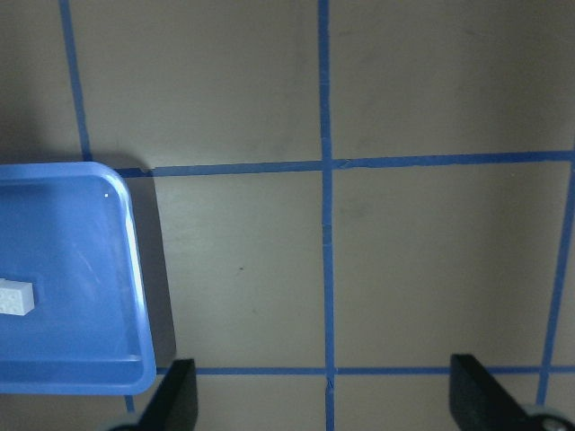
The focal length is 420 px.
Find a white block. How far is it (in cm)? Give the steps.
Position in the image: (16, 294)
Endpoints: (17, 281), (17, 314)
Size in pixels = 314 - 281 = 33 px
Real size ≈ 3.7 cm
Distance from the camera = focal length × real size / size in pixels = 420 × 3.7 / 33 = 47.1 cm
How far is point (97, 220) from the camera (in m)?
0.447
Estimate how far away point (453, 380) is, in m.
0.142
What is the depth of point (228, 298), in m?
0.463
